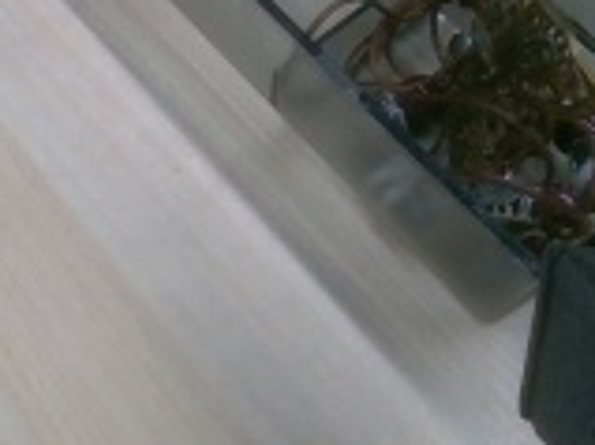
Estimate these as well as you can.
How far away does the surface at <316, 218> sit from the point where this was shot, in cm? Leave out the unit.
17.9
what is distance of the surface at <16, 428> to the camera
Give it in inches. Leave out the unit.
6.2
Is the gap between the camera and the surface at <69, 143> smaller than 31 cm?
Yes.
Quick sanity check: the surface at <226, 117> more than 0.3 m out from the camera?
No.
